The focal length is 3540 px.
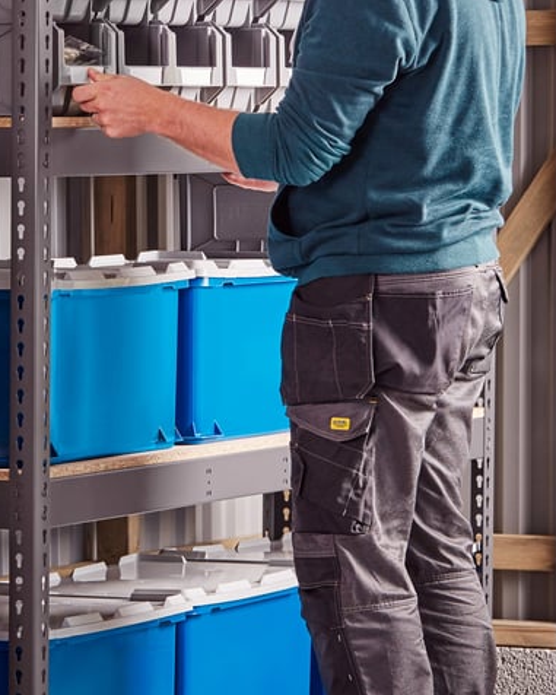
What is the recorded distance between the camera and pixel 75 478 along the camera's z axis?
7.85m

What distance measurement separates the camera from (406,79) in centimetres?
740

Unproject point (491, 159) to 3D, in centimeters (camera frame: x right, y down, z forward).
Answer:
(46, -40, 763)

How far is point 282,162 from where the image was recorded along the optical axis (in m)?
7.29

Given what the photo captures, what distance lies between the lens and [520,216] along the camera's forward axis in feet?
34.3

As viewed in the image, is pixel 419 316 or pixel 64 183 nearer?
pixel 419 316

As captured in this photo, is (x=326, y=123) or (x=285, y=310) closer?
(x=326, y=123)

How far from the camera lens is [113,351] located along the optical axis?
8089 mm

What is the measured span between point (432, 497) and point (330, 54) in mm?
1208

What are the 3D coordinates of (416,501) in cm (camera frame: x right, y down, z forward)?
(31, 34, 794)

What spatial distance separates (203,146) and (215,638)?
1.48m

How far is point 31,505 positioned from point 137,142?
96 centimetres

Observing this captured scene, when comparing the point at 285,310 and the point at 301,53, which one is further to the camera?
the point at 285,310

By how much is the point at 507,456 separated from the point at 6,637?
3115 mm

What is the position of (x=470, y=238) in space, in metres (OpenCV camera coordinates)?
(0.42, -0.24, 7.68)

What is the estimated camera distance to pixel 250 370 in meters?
8.69

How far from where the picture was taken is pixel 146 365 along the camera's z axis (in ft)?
27.0

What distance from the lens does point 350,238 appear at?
7.44 metres

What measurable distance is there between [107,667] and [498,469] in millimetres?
2813

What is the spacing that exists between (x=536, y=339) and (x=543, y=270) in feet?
0.67

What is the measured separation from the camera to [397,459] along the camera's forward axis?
24.8ft
